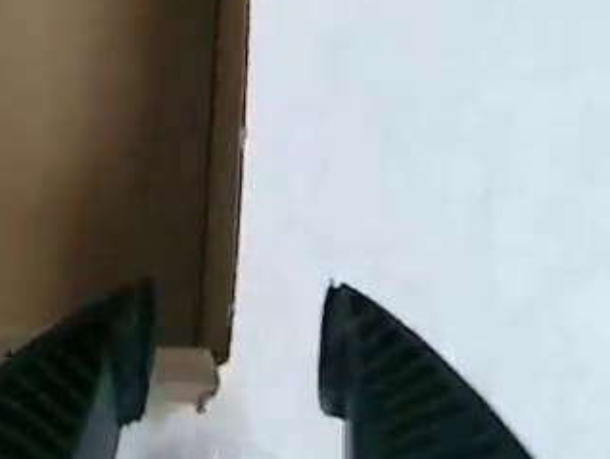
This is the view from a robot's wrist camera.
### What's the distance to the point at (319, 281) from the camera position?
A. 8 in B. 6 in
A. 8 in

### What's the distance to the point at (94, 58) from the camera position?
A. 8 in B. 4 in
A. 8 in

### What's the distance to the point at (340, 41) from the camera position?
A. 9 in B. 14 in
A. 9 in

### What's the distance to the point at (461, 177) from the camera position?
A. 4 in B. 9 in C. 18 in
B. 9 in

### What's the distance to the point at (599, 350) from the camera position?
A. 65 in B. 8 in C. 33 in D. 17 in
B. 8 in

### What's the distance to the point at (319, 277) from the camera position?
A. 18 in B. 8 in C. 38 in
B. 8 in

